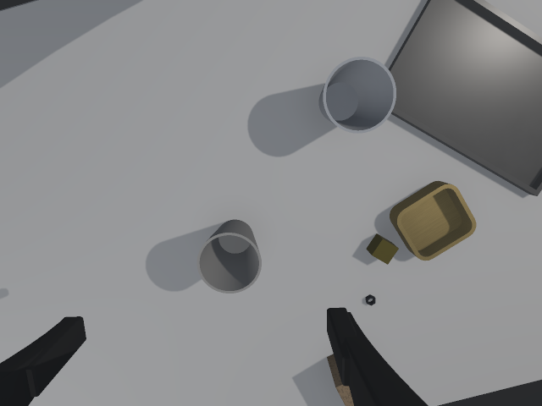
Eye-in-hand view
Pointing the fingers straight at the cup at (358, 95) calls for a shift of 137 mm right and 103 mm up.
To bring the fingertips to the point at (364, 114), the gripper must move 137 mm right, 77 mm up and 337 mm forward.
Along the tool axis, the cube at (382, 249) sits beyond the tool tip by 352 mm.
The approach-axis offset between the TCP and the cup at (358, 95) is 370 mm.
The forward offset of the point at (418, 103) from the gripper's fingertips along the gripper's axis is 377 mm.
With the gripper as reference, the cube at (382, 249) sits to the right.
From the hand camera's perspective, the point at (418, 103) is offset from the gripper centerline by 93 mm up.
